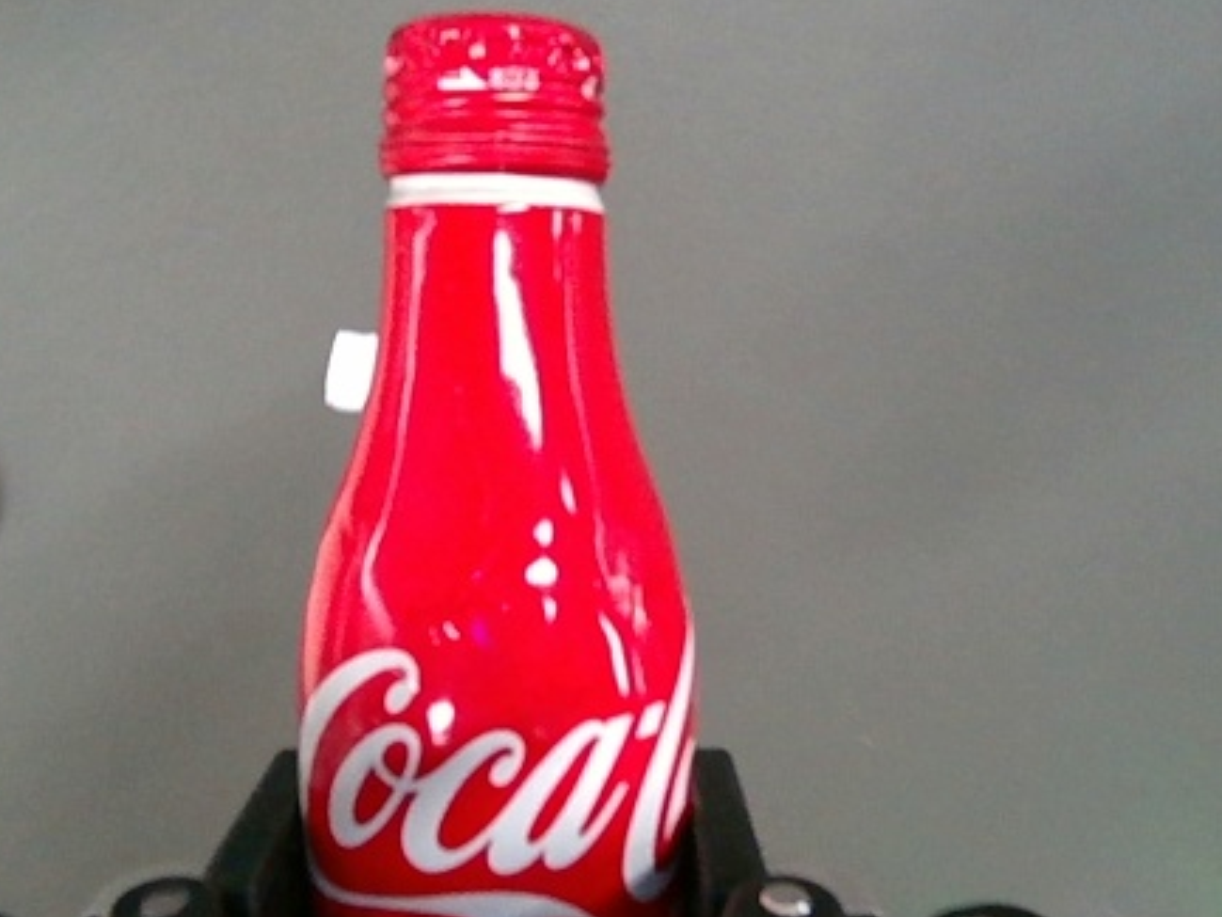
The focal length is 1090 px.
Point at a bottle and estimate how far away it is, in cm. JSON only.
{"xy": [498, 661], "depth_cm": 11.6}
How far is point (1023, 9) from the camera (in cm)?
43.0
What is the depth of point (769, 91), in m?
0.423
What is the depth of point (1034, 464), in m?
0.485
